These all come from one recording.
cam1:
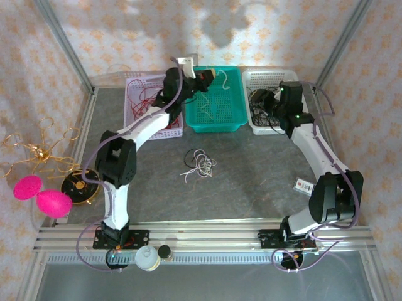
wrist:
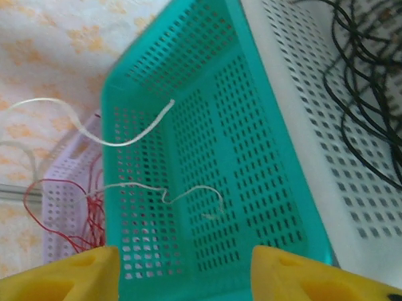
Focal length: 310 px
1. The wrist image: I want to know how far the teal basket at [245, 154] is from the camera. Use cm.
38.5 centimeters
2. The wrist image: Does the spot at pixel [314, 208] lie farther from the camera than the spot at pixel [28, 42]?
No
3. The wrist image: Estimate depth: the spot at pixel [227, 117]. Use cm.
42.1 centimeters
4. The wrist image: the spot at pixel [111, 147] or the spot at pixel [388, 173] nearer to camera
The spot at pixel [388, 173]
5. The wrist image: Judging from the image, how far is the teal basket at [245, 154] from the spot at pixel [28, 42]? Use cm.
33.3 centimeters
